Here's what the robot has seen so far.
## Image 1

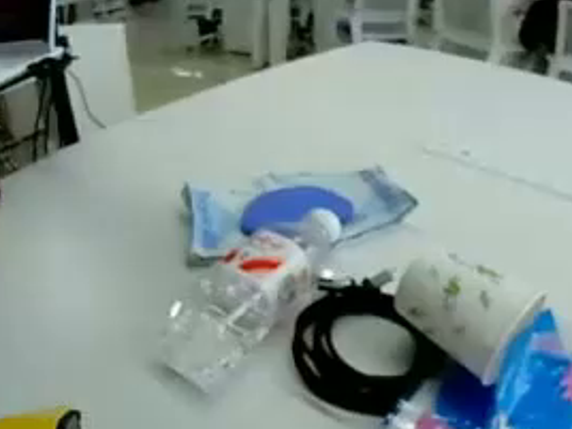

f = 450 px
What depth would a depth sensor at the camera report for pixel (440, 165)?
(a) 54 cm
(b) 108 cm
a
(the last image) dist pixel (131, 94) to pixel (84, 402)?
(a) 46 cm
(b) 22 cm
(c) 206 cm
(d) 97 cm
c
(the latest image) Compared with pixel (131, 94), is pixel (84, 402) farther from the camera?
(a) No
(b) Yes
a
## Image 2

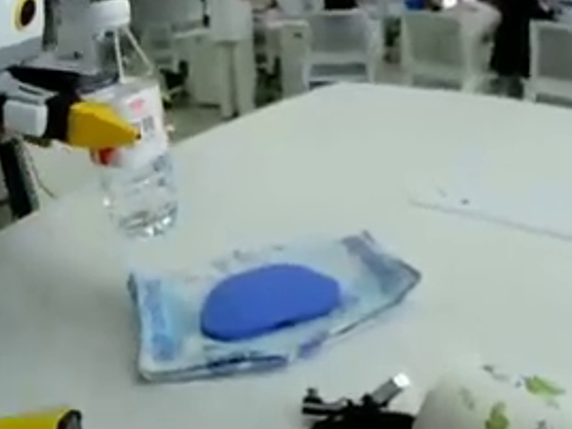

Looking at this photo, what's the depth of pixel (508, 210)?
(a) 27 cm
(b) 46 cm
b
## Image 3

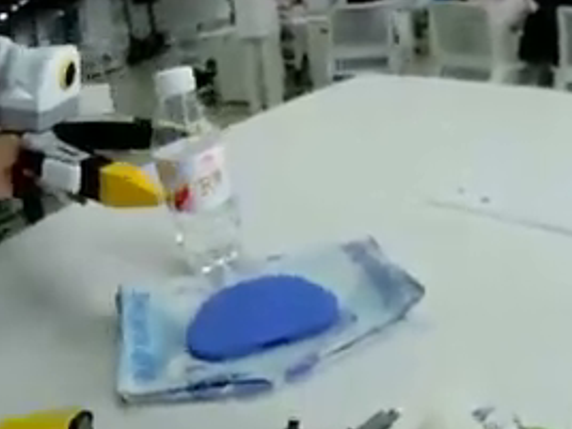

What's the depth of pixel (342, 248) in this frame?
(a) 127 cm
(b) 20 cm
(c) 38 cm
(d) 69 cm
c
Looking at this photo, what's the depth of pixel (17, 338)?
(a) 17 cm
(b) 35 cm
b
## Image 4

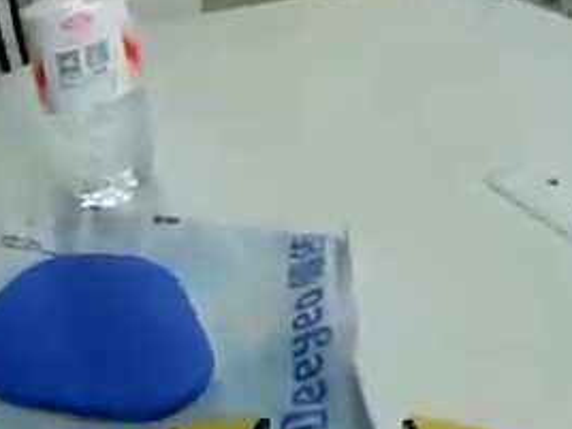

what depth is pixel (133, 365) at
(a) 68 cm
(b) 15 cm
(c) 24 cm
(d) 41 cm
b
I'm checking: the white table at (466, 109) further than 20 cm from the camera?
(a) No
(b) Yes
b
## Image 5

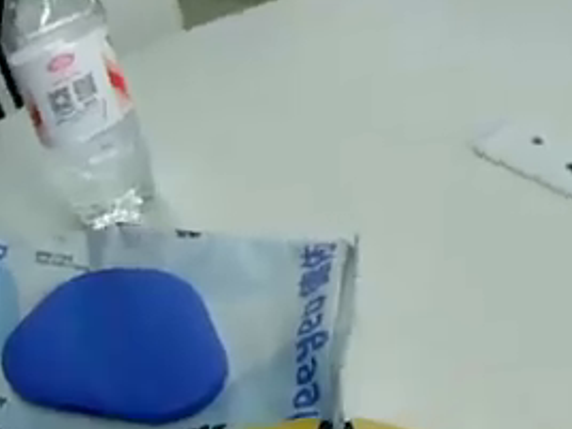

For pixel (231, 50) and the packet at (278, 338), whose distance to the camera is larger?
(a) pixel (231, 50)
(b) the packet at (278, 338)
a
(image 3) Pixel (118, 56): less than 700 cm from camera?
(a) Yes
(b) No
a
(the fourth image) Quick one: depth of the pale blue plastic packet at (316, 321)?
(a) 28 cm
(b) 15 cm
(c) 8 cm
b
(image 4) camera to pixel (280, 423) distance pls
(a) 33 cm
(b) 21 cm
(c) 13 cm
c
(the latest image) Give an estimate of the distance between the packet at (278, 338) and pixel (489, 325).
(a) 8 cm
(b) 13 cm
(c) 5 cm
a
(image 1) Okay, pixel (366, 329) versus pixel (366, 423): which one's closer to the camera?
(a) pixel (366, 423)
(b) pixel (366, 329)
a
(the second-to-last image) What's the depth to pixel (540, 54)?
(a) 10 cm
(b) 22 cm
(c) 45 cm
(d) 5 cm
c
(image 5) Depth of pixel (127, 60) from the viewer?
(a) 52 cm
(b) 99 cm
a
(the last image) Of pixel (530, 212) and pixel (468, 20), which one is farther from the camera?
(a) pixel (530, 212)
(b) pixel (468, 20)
b
